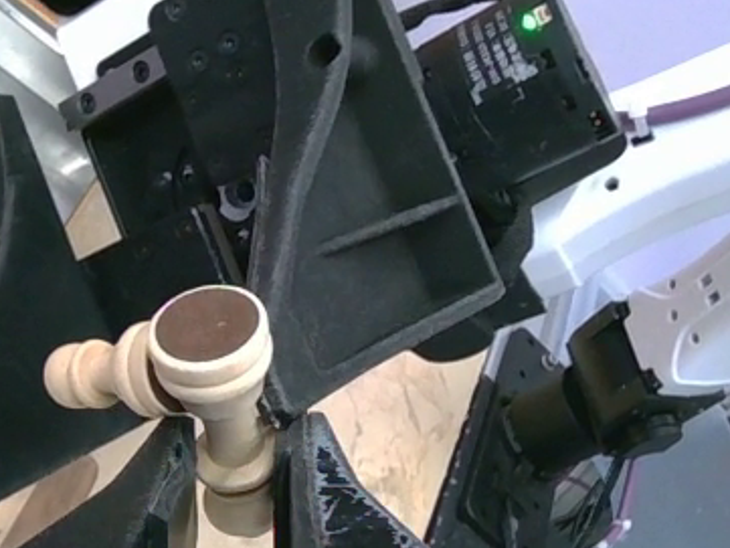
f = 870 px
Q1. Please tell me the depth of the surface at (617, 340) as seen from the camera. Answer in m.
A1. About 0.545 m.

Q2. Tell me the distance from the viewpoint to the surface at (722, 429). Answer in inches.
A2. The surface at (722, 429) sits about 34.8 in away.

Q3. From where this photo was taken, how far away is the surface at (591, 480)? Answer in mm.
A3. About 665 mm from the camera.

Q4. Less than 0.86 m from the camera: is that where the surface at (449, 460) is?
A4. Yes

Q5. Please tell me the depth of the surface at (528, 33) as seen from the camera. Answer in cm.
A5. The depth is 25.9 cm.

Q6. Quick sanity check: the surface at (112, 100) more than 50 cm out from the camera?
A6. No

